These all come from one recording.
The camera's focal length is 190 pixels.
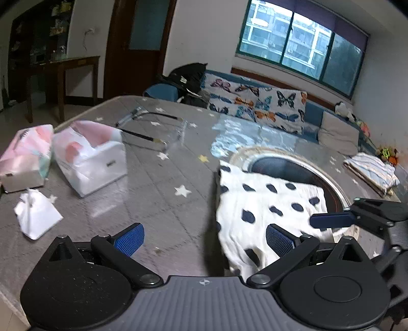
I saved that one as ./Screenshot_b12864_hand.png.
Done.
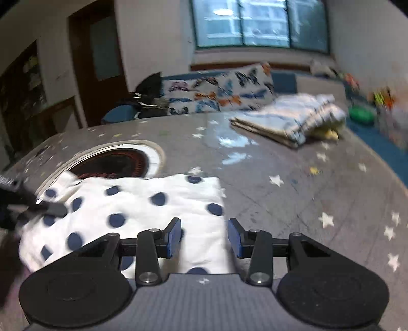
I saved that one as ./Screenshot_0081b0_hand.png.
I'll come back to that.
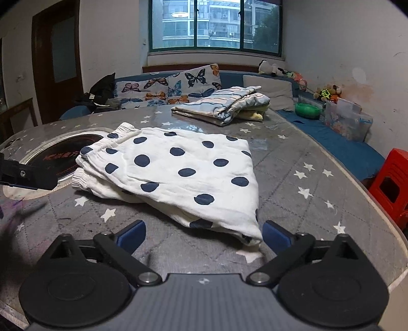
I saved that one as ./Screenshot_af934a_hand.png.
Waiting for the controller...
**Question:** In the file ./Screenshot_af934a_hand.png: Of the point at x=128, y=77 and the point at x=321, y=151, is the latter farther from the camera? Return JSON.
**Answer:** {"result": false}

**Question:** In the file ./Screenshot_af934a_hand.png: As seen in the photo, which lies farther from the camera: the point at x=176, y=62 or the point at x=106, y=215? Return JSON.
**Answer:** {"result": "point at x=176, y=62"}

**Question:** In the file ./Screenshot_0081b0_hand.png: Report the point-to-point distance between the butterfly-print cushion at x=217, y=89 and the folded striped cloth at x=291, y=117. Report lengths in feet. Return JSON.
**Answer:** {"result_ft": 5.1}

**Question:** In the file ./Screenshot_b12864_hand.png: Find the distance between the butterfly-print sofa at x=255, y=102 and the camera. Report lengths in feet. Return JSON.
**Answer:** {"result_ft": 5.7}

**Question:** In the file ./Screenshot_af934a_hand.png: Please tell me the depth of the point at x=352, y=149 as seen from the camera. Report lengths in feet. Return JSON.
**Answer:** {"result_ft": 3.5}

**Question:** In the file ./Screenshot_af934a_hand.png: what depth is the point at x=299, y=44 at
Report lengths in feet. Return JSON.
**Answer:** {"result_ft": 6.1}

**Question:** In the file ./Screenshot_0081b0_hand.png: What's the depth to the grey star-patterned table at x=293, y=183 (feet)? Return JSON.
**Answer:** {"result_ft": 0.8}

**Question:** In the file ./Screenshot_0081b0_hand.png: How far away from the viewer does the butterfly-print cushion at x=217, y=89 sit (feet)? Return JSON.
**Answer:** {"result_ft": 5.6}

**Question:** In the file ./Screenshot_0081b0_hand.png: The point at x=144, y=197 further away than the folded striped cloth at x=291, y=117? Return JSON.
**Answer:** {"result": false}

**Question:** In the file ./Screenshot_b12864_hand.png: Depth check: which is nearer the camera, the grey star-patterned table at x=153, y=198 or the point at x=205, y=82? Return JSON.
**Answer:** {"result": "grey star-patterned table at x=153, y=198"}

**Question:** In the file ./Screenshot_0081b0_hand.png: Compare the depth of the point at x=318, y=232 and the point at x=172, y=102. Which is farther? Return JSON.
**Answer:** {"result": "point at x=172, y=102"}

